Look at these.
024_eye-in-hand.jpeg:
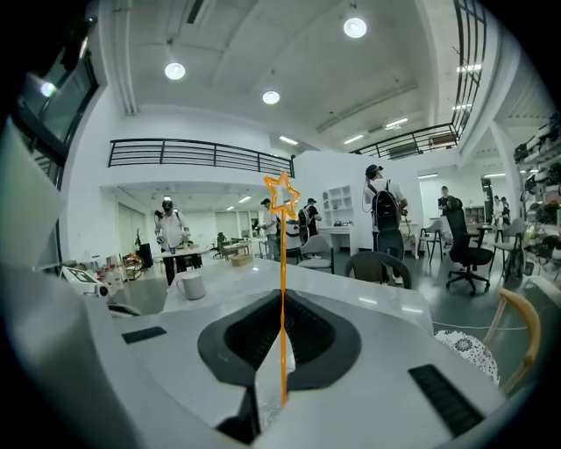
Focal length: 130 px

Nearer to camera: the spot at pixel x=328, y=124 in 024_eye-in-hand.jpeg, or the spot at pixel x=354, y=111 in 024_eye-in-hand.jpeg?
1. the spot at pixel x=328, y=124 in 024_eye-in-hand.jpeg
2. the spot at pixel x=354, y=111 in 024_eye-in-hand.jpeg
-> 2. the spot at pixel x=354, y=111 in 024_eye-in-hand.jpeg
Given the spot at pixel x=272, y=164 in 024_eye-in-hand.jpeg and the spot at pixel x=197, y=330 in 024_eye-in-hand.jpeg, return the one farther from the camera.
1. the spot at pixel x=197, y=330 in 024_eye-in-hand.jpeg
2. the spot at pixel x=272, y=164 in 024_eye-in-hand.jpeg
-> 2. the spot at pixel x=272, y=164 in 024_eye-in-hand.jpeg
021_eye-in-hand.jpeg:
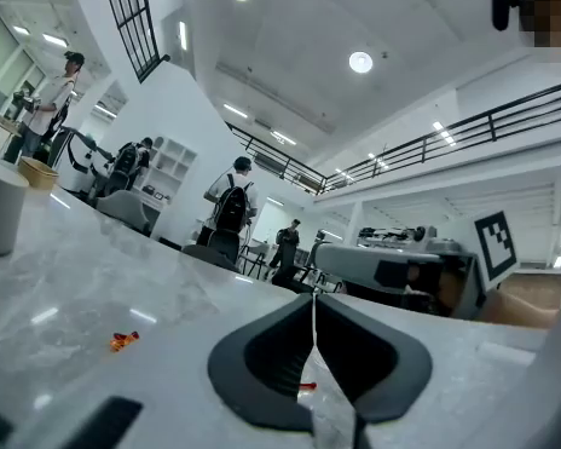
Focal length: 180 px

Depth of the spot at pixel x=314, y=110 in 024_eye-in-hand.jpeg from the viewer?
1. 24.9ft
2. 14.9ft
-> 2. 14.9ft
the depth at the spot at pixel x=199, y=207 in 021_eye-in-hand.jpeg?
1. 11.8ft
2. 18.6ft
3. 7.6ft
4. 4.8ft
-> 1. 11.8ft
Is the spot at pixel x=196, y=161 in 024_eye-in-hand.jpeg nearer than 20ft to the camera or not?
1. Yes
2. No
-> 1. Yes
